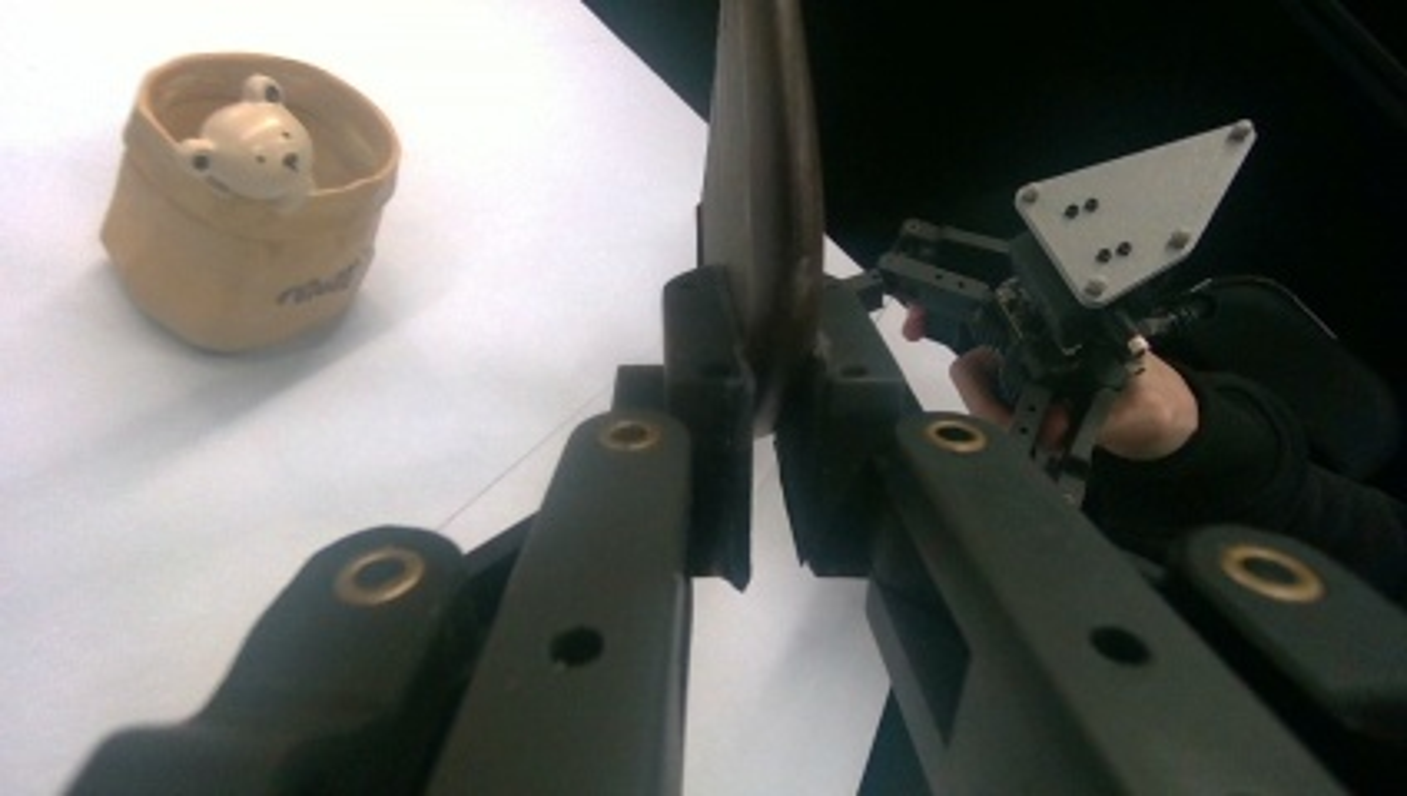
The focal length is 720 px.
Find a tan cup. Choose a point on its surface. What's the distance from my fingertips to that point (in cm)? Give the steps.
Where the fingertips would meet: pixel (735, 367), depth ≈ 10.8 cm
Tan cup: pixel (240, 270), depth ≈ 23.4 cm
Ahead = object depth - fingertip depth = 23.4 - 10.8 = 12.6 cm
Right of the fingertips ≈ -15.6 cm
Down from the fingertips ≈ -3.7 cm
Distance = sqrt(ahead^2 + right^2 + down^2) = sqrt(12.6^2 + (-15.6)^2 + (-3.7)^2) = 20.4 cm
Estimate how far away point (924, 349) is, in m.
0.561
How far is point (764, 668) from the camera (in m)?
0.316
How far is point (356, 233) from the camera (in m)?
0.257
